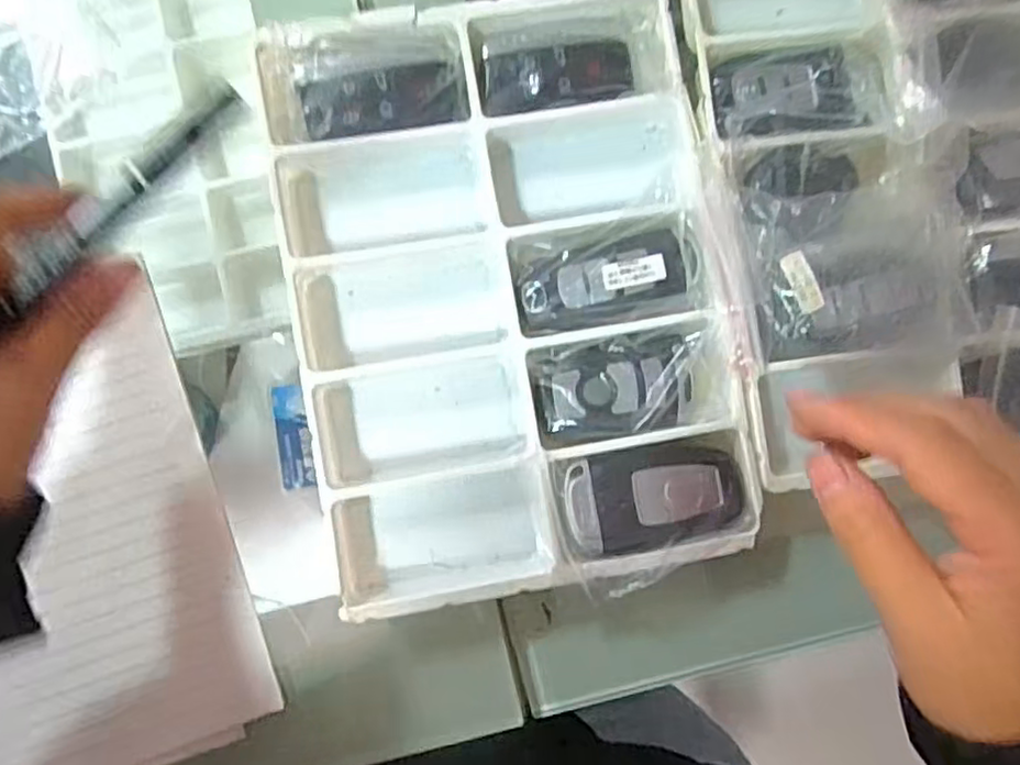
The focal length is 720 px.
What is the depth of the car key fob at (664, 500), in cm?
29.1
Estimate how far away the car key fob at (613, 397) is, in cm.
30.2
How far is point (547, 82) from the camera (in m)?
0.299
